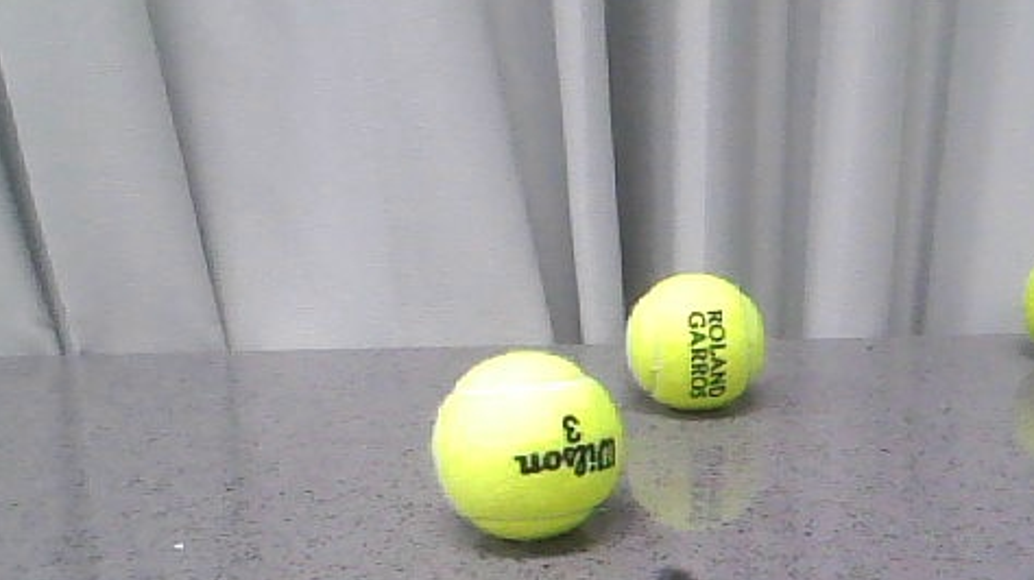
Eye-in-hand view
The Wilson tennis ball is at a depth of 36cm.
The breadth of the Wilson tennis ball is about 7cm.
